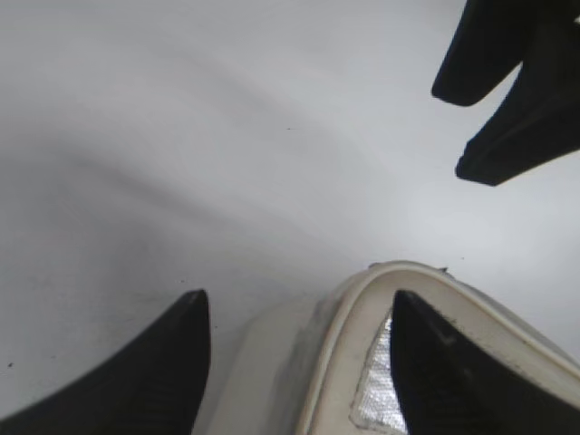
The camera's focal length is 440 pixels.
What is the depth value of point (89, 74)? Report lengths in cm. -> 30.6 cm
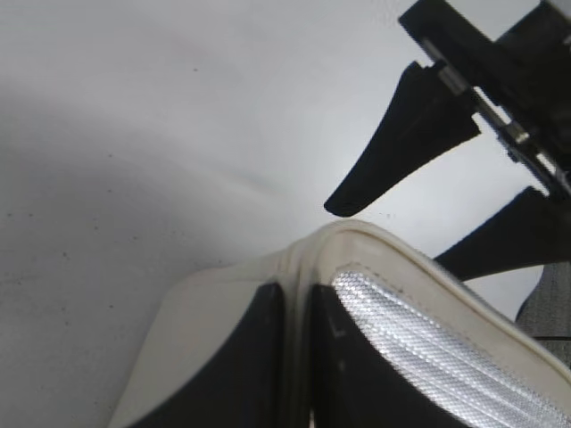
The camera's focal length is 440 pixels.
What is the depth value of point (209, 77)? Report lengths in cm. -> 27.5 cm
